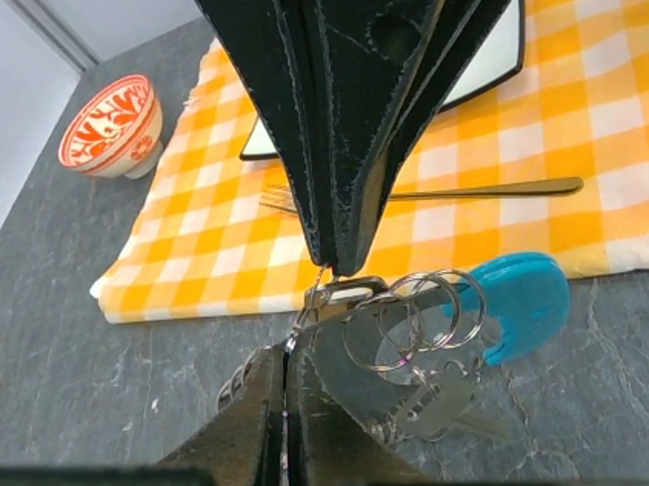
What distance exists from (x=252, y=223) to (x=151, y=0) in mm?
476

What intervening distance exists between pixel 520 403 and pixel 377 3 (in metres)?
0.245

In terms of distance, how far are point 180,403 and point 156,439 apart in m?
0.028

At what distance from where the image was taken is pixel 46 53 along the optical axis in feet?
2.722

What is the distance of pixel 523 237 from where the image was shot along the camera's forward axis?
33.1 cm

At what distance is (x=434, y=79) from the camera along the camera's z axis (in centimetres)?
14.7

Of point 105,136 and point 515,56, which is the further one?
point 105,136

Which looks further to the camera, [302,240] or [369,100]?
[302,240]

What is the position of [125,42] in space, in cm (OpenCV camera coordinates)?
(-27.8, -27.9, 84.6)

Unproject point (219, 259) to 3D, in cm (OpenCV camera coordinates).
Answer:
(-7.8, 1.2, 44.7)

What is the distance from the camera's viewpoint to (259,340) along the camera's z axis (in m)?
0.390

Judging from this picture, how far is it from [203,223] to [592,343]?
0.305 m

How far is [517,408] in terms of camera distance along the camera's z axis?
285 mm

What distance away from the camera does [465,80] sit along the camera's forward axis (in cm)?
40.6

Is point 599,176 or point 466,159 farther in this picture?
point 466,159

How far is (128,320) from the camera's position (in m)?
0.457

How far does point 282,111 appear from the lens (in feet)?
0.377

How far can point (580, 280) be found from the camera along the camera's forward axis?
12.13 inches

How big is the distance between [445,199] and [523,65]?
10.9 centimetres

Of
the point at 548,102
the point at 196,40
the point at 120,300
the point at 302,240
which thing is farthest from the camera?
the point at 196,40

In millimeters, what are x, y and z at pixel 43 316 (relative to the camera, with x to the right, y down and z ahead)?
(-257, 67, 536)

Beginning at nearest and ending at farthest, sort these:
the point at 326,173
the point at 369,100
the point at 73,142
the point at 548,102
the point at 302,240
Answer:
the point at 369,100
the point at 326,173
the point at 548,102
the point at 302,240
the point at 73,142

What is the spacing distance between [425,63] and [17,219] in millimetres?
668
